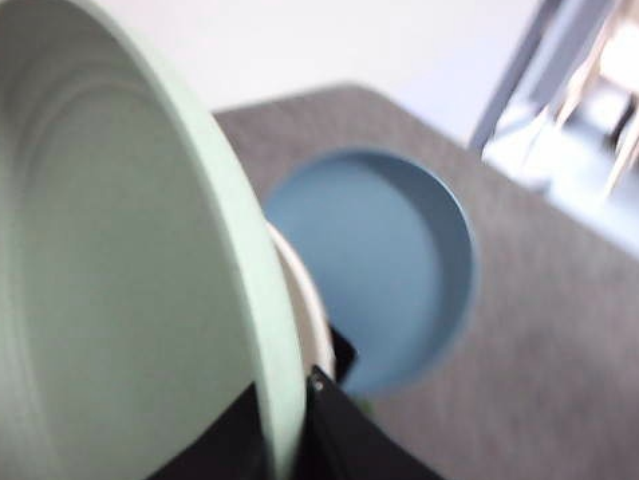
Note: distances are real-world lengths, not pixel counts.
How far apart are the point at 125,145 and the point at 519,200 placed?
0.834 metres

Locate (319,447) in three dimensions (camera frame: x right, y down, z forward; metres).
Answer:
(0.000, 0.035, 0.101)

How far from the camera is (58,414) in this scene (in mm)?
218

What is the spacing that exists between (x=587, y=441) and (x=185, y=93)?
582 mm

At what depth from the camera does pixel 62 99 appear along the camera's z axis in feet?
0.607

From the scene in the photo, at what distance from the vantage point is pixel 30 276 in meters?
0.225

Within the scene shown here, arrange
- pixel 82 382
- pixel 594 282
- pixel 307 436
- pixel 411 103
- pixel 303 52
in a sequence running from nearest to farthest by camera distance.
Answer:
pixel 307 436 → pixel 82 382 → pixel 594 282 → pixel 303 52 → pixel 411 103

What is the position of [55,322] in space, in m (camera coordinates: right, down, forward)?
(-0.096, 0.030, 0.217)

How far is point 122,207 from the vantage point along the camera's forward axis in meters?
0.178

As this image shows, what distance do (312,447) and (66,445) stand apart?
0.144 m

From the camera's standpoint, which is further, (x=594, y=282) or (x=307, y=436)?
(x=594, y=282)

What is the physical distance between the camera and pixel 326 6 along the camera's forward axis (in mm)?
865

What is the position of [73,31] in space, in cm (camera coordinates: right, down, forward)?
(-6.6, -5.6, 16.4)

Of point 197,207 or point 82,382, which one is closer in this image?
point 197,207

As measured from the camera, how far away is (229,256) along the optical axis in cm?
9.8

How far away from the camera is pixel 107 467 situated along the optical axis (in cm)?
19.8

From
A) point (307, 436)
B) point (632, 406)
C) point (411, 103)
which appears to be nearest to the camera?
point (307, 436)

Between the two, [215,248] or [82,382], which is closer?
[215,248]

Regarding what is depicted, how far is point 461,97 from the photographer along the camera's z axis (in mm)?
1318

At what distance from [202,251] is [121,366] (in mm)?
63

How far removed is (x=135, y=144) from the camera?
16.8 cm

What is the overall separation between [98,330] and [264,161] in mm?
612

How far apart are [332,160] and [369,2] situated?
1.687ft
